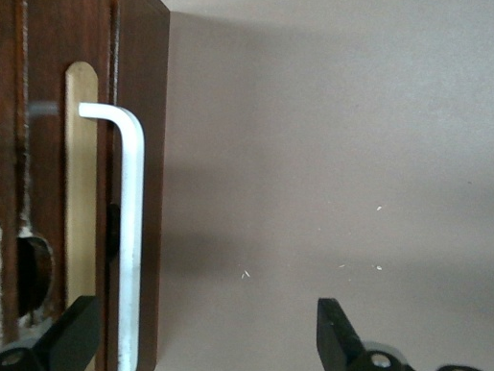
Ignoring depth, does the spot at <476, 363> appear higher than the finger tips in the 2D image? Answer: no
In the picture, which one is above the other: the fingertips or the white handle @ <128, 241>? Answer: the white handle @ <128, 241>
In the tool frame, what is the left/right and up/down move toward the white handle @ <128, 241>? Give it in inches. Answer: 1.7 inches left and 1.0 inches up
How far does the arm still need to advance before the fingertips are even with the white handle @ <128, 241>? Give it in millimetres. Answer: 33 millimetres
